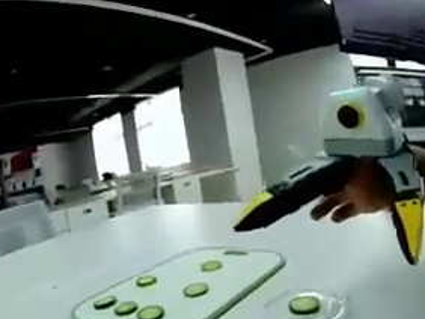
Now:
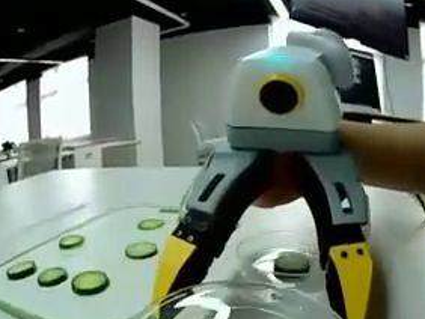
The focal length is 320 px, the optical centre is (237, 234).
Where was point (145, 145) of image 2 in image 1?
[243, 171]
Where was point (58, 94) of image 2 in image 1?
[153, 125]
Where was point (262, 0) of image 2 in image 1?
[337, 18]
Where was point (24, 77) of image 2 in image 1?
[118, 110]
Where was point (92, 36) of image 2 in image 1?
[179, 69]
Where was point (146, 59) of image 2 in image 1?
[235, 87]
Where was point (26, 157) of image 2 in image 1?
[124, 189]
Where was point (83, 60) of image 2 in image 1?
[175, 92]
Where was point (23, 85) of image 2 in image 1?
[118, 117]
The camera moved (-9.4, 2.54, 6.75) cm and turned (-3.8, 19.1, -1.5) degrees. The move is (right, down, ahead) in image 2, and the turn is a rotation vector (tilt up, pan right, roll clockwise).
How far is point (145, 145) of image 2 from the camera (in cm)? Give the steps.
Same point in image 1: (243, 171)
Lens distortion: too large to triangulate
Depth by eye ≈ 436.7 cm
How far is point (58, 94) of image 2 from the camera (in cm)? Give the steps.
Same point in image 1: (153, 125)
Lens distortion: too large to triangulate
Depth by eye ≈ 481.7 cm
